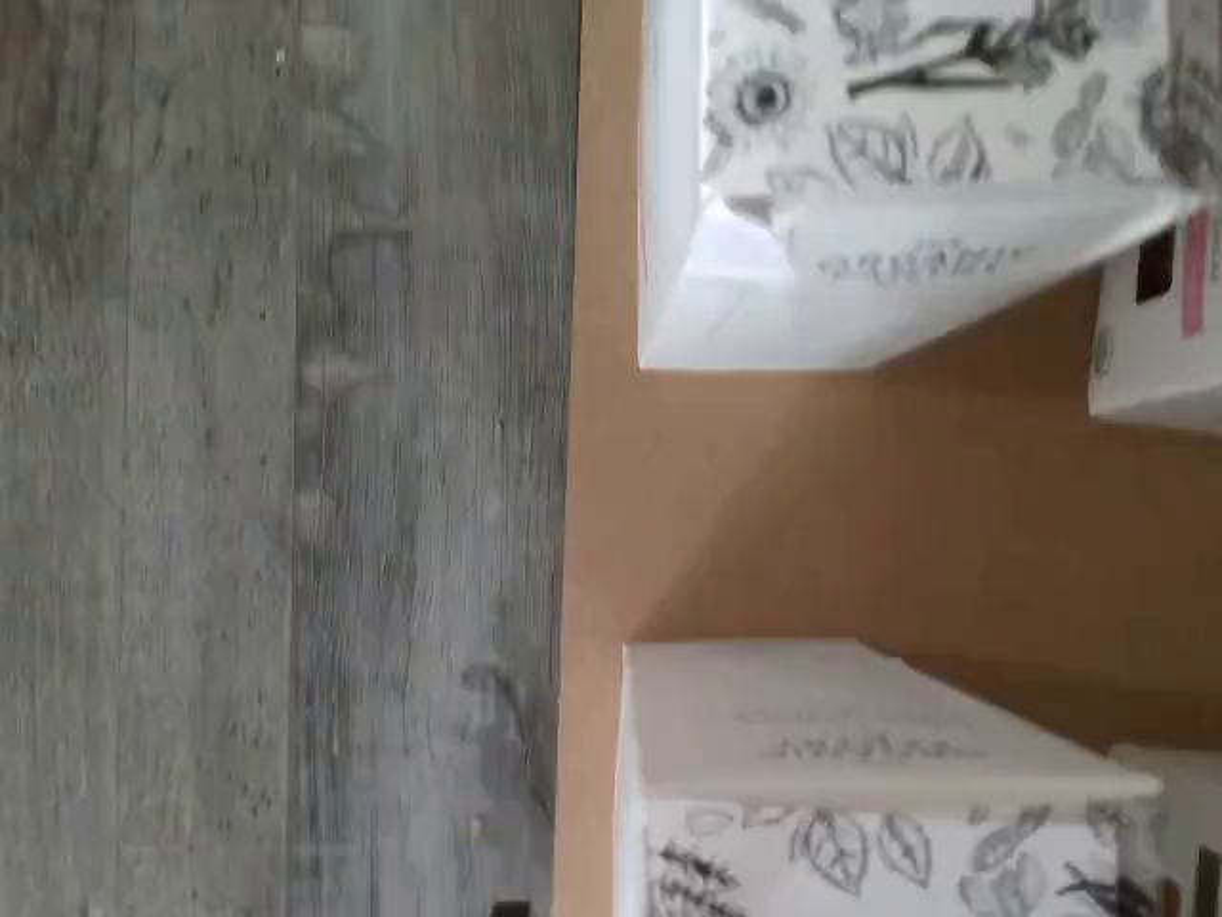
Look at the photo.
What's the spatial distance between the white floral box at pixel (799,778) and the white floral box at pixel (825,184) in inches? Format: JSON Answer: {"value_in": 2.9}
